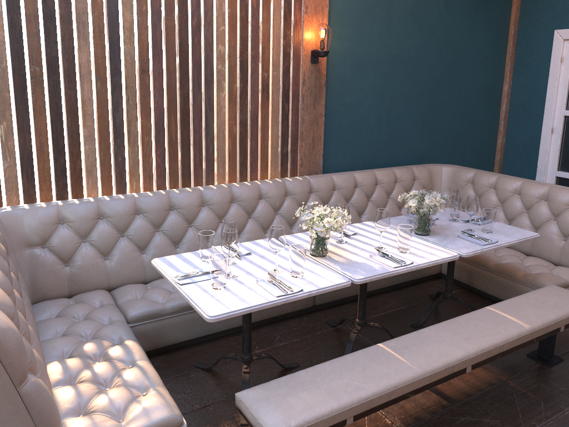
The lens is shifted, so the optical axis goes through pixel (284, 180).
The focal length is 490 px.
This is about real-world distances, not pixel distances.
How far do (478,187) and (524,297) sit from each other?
1.68 meters

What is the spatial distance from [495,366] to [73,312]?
252 centimetres

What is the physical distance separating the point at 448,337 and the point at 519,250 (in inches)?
77.9

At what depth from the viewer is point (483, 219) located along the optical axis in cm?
330

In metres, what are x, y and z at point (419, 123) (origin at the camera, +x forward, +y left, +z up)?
(4.95, -1.36, 0.57)

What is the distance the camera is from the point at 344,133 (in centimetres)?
447

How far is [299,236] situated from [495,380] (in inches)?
55.3

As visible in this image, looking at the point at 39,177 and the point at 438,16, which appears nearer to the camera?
the point at 39,177

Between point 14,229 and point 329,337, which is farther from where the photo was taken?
point 329,337

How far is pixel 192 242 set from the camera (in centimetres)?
349

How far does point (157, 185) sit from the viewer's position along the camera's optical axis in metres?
3.60

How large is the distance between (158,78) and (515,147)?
408 centimetres

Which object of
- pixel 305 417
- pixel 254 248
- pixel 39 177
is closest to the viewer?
pixel 305 417

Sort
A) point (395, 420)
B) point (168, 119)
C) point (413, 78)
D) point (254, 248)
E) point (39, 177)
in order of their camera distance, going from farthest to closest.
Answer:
point (413, 78)
point (168, 119)
point (39, 177)
point (254, 248)
point (395, 420)

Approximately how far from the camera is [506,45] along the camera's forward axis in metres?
5.43

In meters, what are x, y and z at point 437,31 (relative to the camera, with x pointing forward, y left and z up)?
(4.84, -1.51, 1.47)

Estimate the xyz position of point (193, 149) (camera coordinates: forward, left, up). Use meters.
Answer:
(3.70, 0.69, 0.23)

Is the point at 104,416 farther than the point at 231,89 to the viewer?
No

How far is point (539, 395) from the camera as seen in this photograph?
8.83 ft

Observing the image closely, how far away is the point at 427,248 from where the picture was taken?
2.99 m

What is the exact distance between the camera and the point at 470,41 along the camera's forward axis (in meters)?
5.12

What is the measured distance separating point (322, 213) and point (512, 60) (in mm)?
3874

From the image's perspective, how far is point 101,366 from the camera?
7.59 ft
